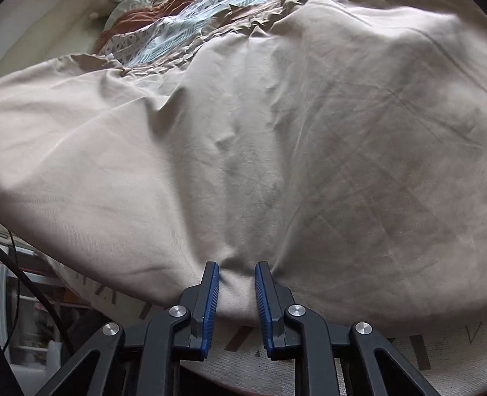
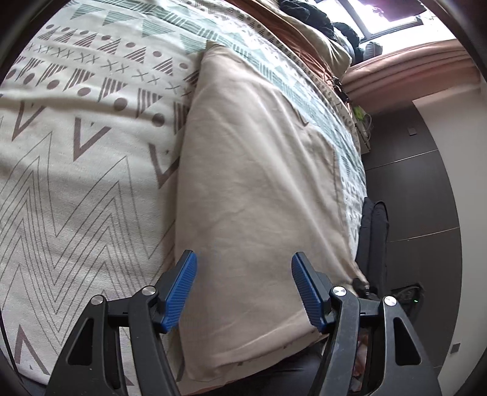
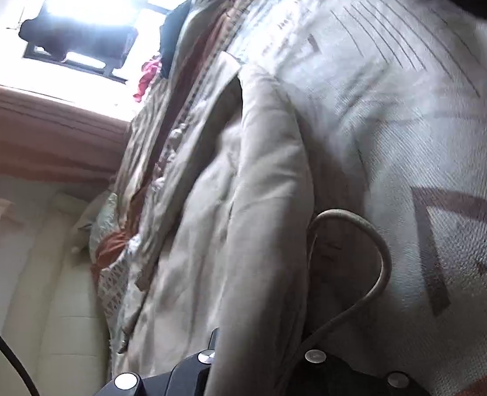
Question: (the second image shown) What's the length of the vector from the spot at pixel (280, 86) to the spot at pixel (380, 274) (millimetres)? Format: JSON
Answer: {"estimate_mm": 563}

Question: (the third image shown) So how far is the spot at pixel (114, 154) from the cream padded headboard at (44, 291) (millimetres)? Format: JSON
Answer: {"estimate_mm": 994}

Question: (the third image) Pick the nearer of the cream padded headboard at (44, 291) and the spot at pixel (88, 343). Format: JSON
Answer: {"estimate": "spot at pixel (88, 343)"}

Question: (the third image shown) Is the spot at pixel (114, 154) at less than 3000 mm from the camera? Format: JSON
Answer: {"estimate": true}

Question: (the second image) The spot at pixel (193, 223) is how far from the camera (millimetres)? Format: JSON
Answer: {"estimate_mm": 136}

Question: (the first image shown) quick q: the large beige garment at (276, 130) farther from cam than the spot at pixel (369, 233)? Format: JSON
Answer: {"estimate": true}

